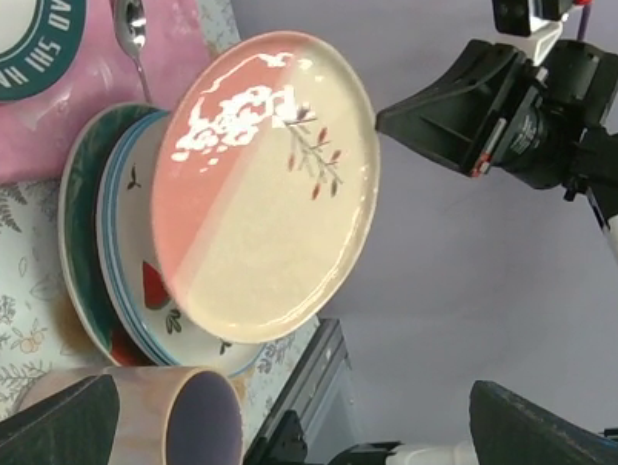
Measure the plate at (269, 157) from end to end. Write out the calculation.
Real size ≈ 20.4 cm
Edges: (265, 34), (265, 341)
Size in the image = 341 - 34 = 307 px
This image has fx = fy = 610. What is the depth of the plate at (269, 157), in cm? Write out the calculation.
Distance from the camera = focal length * real size / size in the image = 610 * 20.4 / 307 = 40.5 cm
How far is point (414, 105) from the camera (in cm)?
45.8
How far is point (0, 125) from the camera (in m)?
0.349
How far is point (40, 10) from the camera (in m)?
0.381
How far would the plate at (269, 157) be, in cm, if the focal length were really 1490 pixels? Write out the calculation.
Distance from the camera = focal length * real size / size in the image = 1490 * 20.4 / 307 = 99.0 cm
